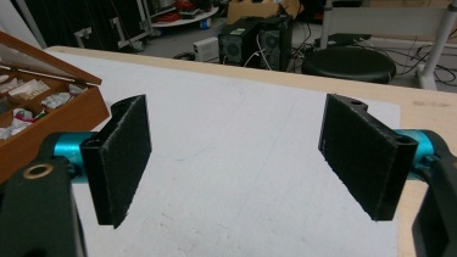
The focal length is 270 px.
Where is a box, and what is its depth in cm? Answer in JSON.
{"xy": [255, 5], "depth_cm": 259.7}
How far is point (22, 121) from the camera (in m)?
0.322
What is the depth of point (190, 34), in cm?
298.1
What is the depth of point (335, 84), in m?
0.421
